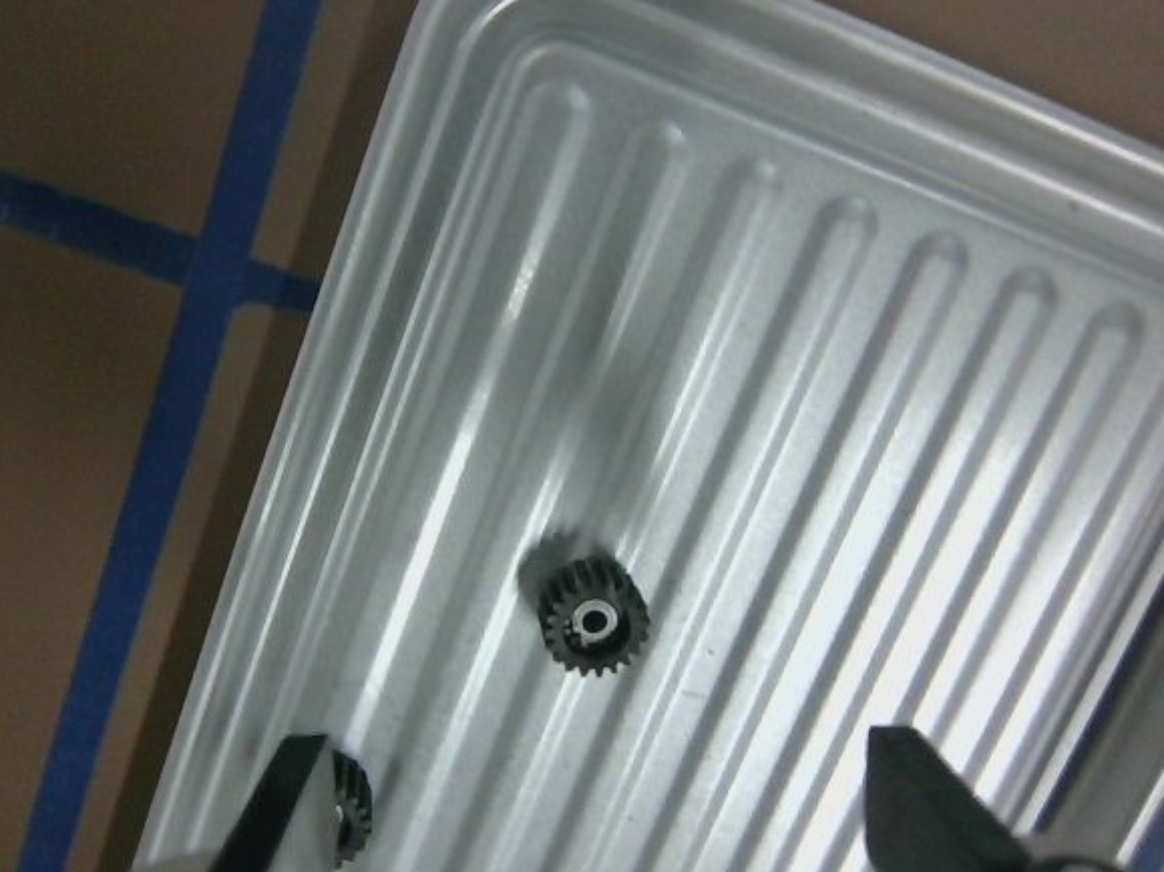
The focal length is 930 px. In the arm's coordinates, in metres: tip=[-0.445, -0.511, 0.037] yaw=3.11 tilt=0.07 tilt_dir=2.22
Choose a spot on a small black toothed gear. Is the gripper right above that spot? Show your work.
Small black toothed gear: pixel (594, 619)
Spot straight below the gripper: (574, 669)
Error right in the picture ~ 0.003 m
Error up in the picture ~ 0.014 m
Picture right, in the arm's axes = (cos(yaw), sin(yaw)) = (cos(3.11), sin(3.11)) = (-1.000, 0.032)
Picture up, in the arm's axes = (-sin(yaw), cos(yaw)) = (-0.032, -1.000)
Move = error right * picture right + error up * picture up = 0.003 * (-1.000, 0.032) + 0.014 * (-0.032, -1.000) = (-0.003, -0.014) m
New position = tip + move = (-0.445, -0.511) + (-0.003, -0.014) = (-0.448, -0.525) m
Distance to move = sqrt((-0.003)**2 + (-0.014)**2) = 0.014 m
Lined up (within 0.02 m)? 0.014 < 0.02, so yes
